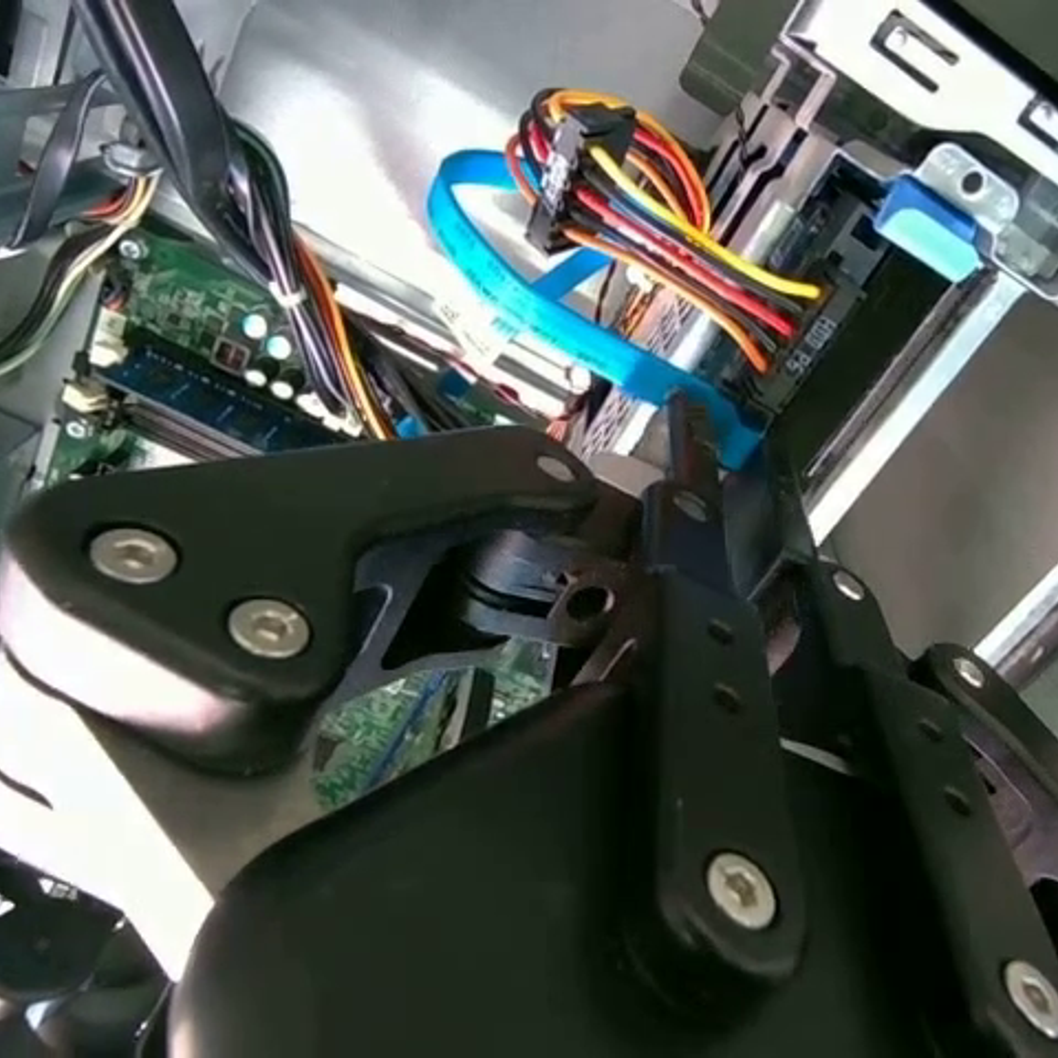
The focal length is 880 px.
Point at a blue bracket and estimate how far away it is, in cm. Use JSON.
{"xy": [920, 221], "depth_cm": 13.3}
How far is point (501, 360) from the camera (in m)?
0.253
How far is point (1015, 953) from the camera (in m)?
0.071
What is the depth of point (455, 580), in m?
0.112
